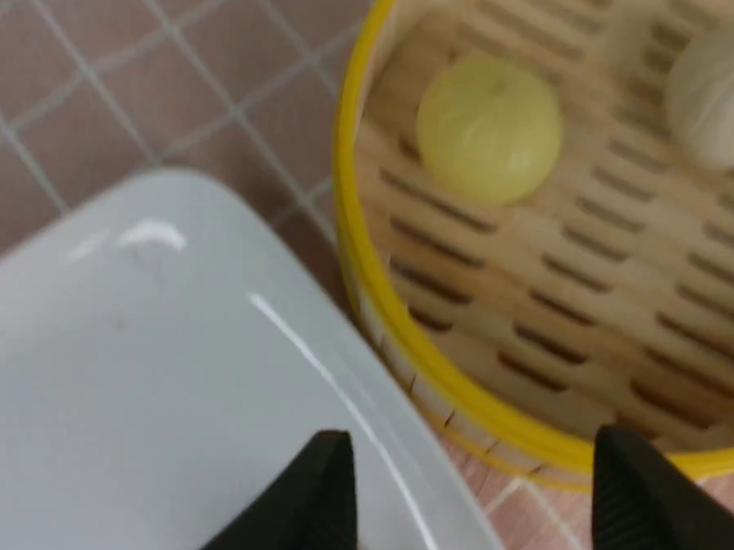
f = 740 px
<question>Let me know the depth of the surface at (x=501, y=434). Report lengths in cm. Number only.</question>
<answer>24.7</answer>
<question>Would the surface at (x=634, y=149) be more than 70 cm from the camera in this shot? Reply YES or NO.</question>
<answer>NO</answer>
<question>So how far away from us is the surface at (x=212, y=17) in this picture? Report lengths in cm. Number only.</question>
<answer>36.5</answer>
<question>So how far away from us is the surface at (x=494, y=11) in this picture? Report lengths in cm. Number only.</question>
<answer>32.8</answer>
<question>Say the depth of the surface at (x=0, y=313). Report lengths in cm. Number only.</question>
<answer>30.7</answer>
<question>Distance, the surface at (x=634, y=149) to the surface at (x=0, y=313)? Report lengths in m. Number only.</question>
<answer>0.268</answer>
